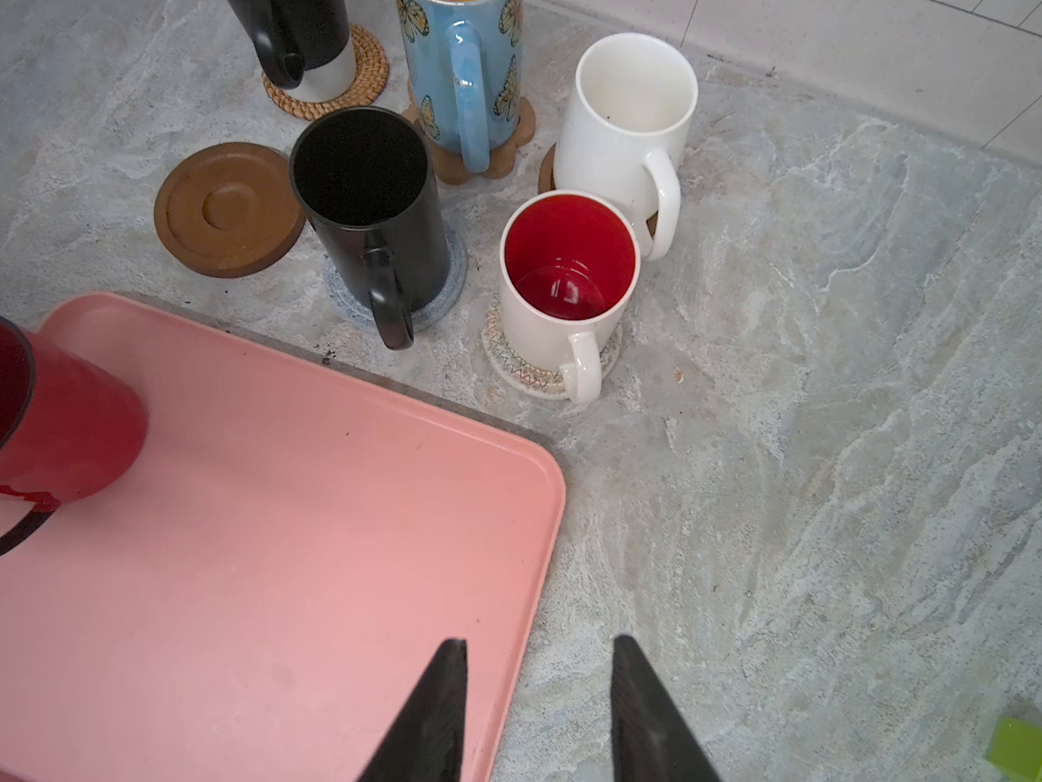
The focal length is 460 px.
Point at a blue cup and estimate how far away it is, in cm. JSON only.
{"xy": [463, 24], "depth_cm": 28.5}
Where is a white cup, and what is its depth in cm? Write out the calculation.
Location: (618, 156)
Edge pixels: (562, 133), (683, 153)
Apparent size = √((683 - 562)² + (153 - 133)²) = 123 px
Actual size ≈ 8.3 cm
Distance = focal length · actual size / apparent size = 460 · 8.3 / 123 = 31.0 cm
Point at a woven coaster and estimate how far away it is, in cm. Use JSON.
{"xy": [371, 62], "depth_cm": 41.5}
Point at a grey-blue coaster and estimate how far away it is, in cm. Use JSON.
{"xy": [353, 310], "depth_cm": 34.7}
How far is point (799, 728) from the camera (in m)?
0.292
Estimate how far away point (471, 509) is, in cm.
31.5
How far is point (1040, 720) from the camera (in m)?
0.301
